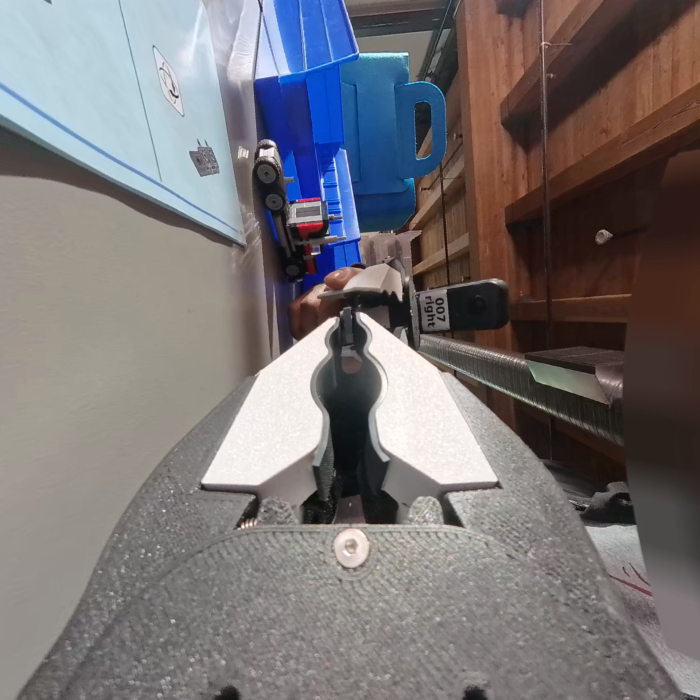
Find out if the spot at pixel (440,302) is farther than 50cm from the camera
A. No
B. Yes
A.
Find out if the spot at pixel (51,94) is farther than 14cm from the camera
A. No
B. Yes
A.
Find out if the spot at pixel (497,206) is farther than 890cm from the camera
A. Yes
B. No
B.
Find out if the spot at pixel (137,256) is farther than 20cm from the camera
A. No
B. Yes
A.
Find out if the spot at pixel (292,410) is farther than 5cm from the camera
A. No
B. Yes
B.
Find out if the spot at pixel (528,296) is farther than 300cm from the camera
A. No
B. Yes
B.
